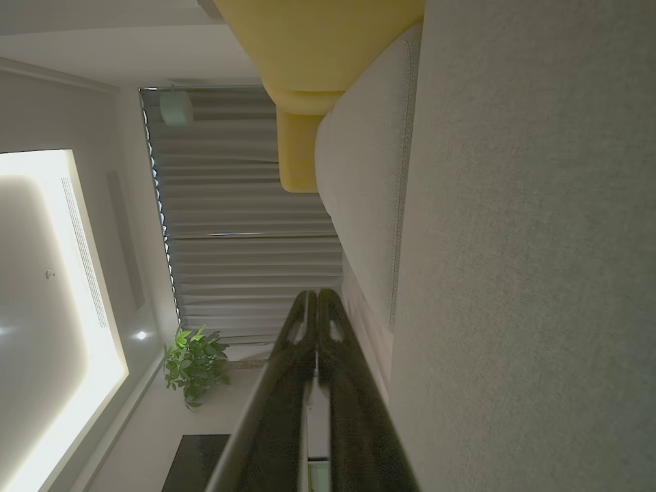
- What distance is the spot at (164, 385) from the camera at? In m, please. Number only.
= 3.46
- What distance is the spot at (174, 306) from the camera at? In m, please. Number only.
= 3.97
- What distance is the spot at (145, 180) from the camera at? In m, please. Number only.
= 3.53
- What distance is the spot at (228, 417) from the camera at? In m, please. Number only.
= 3.03
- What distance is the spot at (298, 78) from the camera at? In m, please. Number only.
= 1.19
